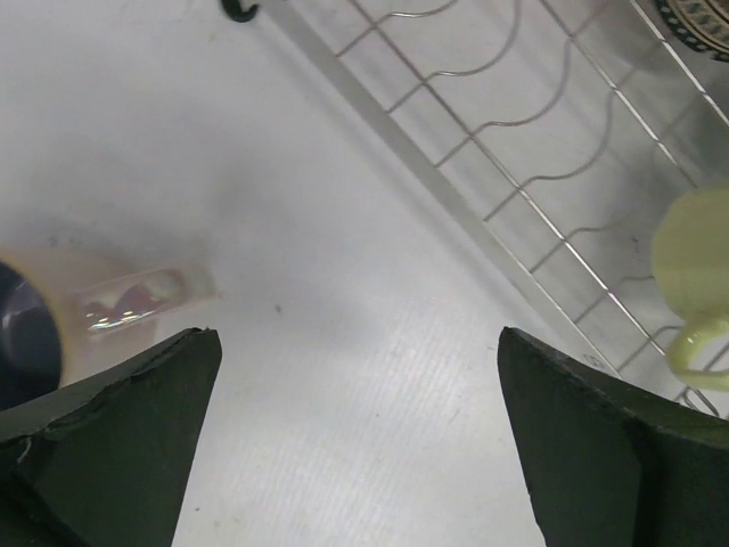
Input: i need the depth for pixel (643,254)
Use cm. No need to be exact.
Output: 33 cm
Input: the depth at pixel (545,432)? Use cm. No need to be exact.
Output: 11 cm
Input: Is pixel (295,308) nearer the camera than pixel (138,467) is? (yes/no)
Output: no
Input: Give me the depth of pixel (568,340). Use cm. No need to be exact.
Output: 33 cm
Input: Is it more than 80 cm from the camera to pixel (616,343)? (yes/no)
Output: no
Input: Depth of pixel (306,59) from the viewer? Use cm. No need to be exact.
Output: 31 cm
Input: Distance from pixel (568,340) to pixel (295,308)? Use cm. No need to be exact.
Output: 18 cm
